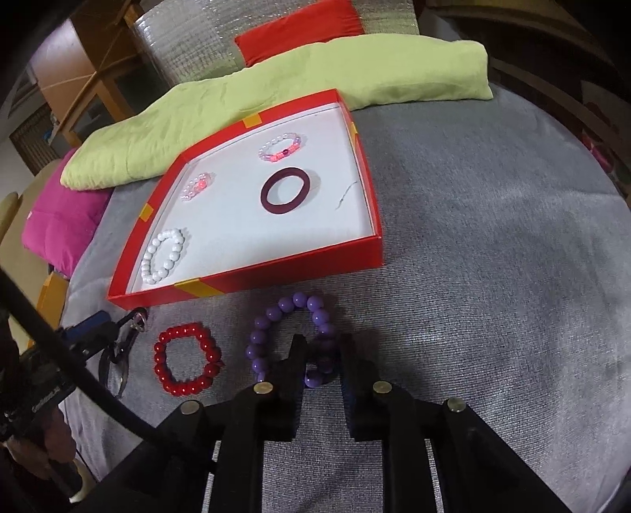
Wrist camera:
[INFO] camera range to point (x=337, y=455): 97 millimetres
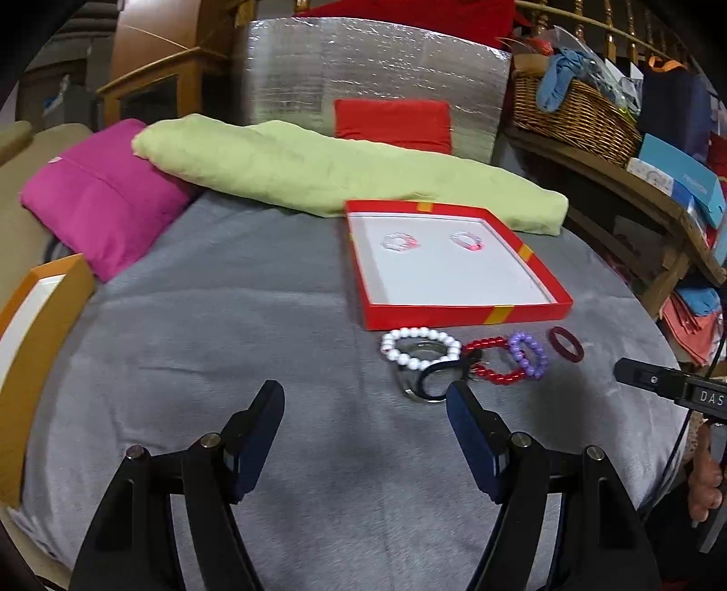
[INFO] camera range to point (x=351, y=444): 177 millimetres
